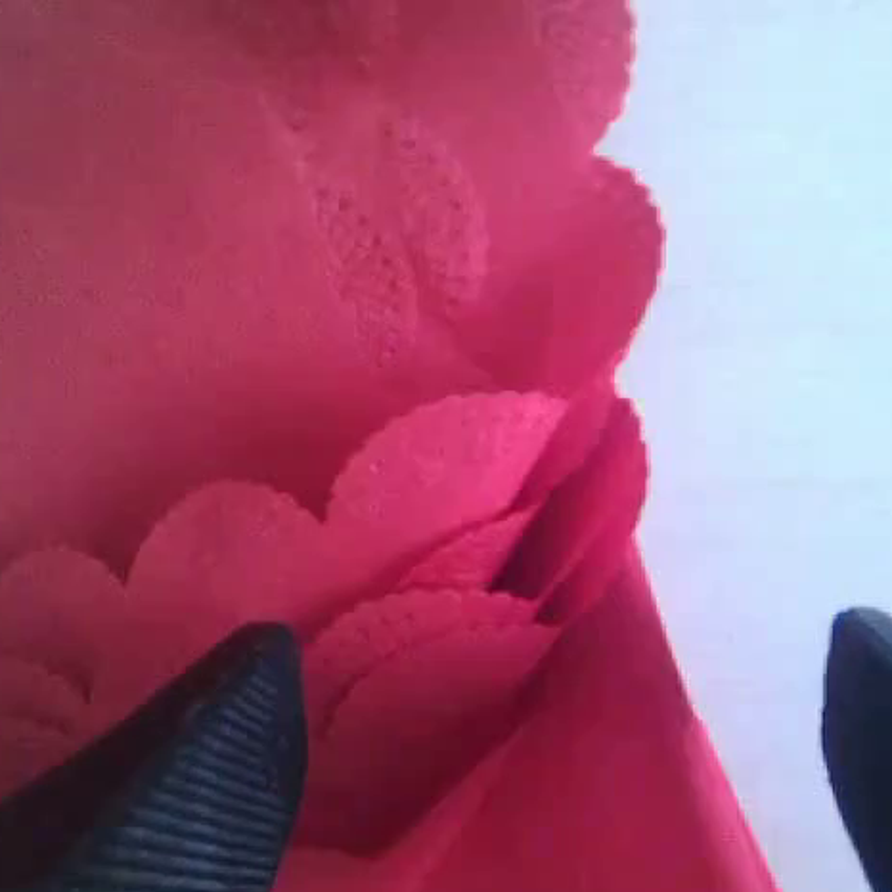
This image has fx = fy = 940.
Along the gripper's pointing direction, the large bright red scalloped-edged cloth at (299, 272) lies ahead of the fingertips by 4.6 cm.
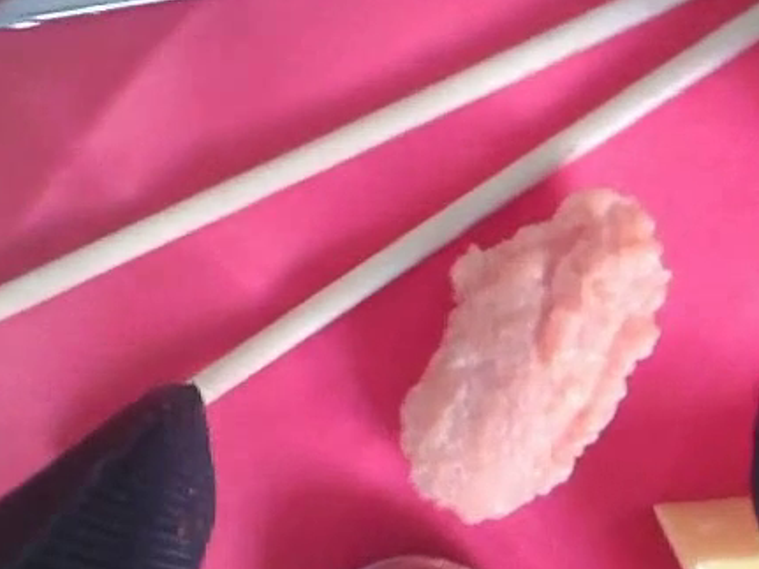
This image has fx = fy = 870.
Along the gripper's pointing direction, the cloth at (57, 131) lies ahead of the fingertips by 8.6 cm.
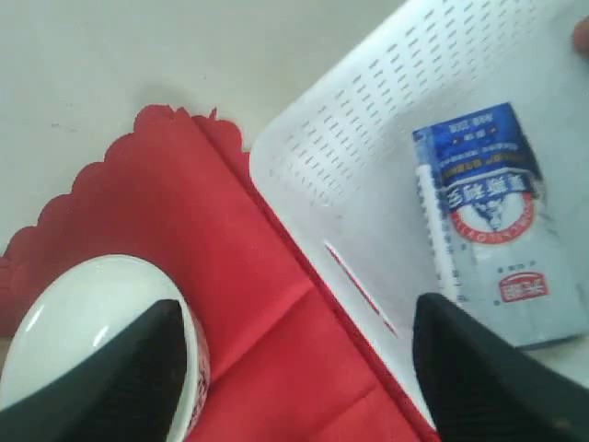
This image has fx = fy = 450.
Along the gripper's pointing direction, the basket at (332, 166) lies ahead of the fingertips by 13.7 cm.
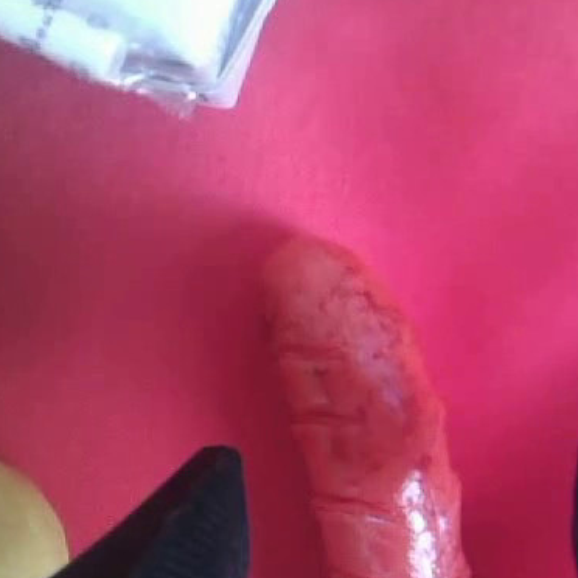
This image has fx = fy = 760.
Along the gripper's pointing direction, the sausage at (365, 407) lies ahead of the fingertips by 1.8 cm.
